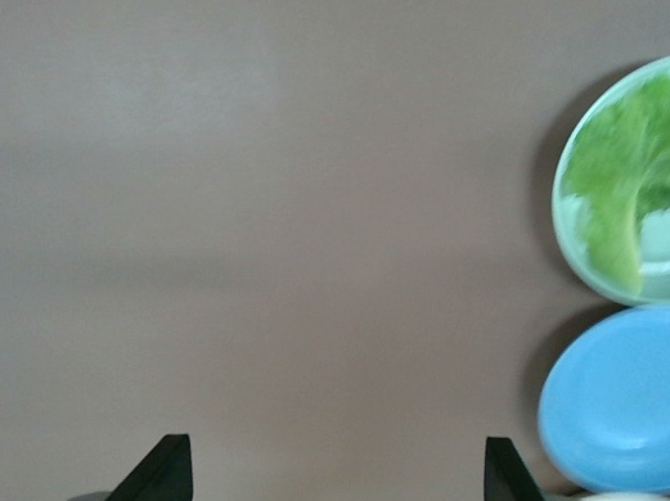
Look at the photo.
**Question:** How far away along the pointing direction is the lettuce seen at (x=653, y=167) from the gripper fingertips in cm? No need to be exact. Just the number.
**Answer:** 24

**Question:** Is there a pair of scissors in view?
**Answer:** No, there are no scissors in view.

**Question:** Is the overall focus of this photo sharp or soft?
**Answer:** Soft

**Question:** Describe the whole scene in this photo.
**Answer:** A plain grey-brown surface fills most of the view. On the right, a pale green dish holding leafy lettuce sits above a blue plate, both cut off by the edge of the photo. Two dark gripper fingers poke in at the bottom.

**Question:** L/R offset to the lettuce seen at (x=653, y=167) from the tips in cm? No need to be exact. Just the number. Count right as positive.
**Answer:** 24

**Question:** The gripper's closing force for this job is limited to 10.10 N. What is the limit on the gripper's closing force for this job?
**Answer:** The closing force is limited to 10.10 N.

